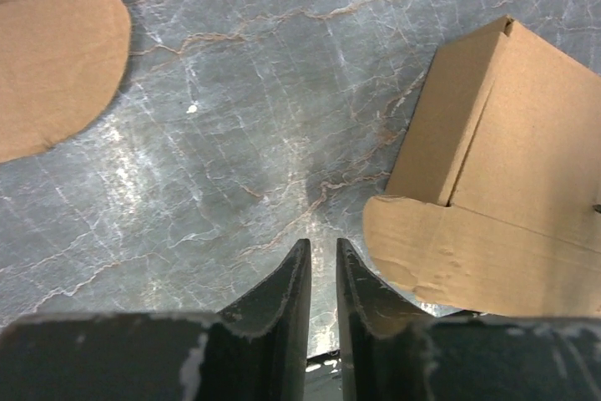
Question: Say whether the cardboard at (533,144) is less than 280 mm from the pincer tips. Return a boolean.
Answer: true

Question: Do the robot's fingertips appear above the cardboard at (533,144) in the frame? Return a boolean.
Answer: false

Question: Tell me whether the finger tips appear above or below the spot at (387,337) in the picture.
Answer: above

